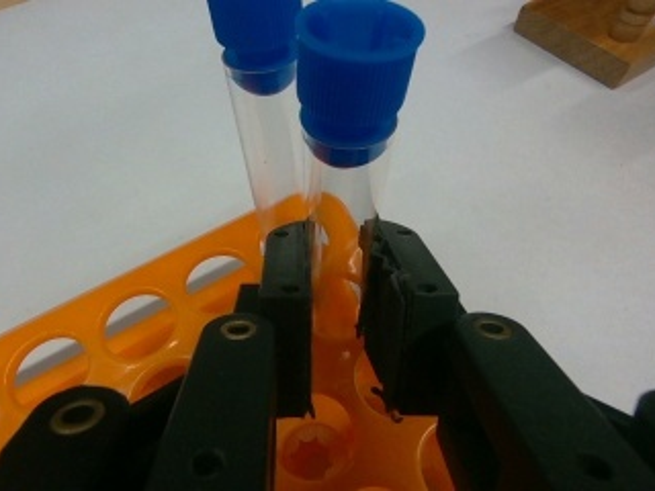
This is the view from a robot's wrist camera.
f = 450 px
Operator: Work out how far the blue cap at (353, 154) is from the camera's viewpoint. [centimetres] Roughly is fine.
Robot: Approximately 6cm.
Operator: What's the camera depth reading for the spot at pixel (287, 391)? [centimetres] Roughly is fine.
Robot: 8cm, roughly.
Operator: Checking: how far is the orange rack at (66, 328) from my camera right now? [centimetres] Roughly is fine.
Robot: I'd estimate 11cm.
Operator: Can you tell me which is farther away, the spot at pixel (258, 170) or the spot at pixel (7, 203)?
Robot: The more distant is the spot at pixel (7, 203).
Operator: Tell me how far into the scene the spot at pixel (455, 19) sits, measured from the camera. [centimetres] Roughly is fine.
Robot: It's about 27cm away.
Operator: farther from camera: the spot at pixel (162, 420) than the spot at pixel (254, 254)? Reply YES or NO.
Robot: NO
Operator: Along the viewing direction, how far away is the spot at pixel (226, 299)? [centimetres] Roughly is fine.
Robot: It's about 10cm away.
